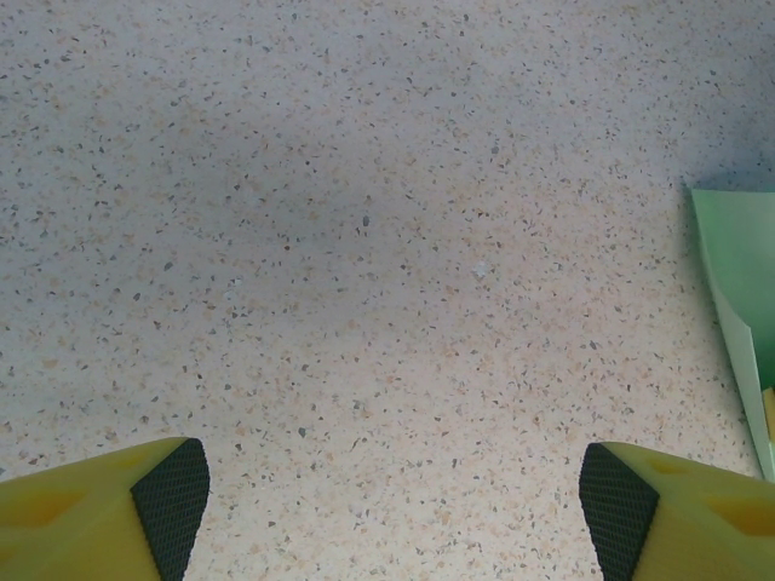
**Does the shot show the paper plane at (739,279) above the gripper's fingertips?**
yes

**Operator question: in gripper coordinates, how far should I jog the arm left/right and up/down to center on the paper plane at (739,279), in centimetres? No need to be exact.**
20cm right and 5cm down

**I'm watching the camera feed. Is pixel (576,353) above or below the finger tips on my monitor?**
above

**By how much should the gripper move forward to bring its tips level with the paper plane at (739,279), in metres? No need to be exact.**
0.19m

